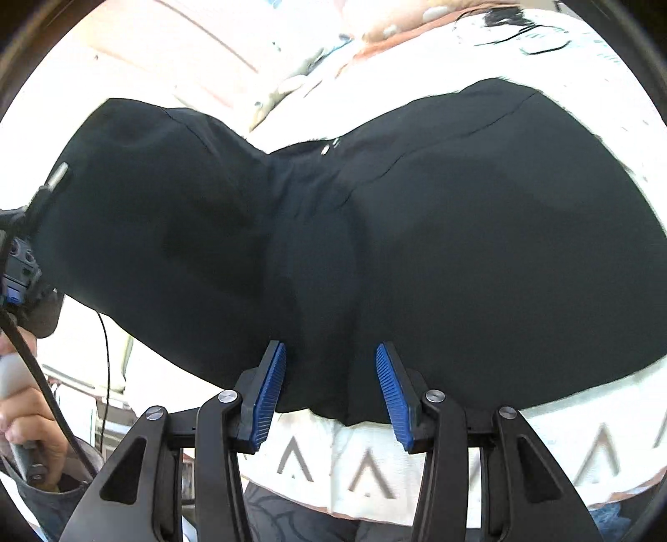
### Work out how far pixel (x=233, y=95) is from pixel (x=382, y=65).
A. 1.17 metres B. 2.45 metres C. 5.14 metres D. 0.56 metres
A. 1.17 metres

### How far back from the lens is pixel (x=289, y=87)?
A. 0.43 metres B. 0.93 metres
B. 0.93 metres

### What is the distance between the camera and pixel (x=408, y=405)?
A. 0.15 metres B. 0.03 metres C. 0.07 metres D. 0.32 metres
C. 0.07 metres

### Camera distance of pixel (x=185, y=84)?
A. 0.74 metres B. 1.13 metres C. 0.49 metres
B. 1.13 metres

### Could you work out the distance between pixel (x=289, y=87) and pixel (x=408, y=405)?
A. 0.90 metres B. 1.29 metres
B. 1.29 metres

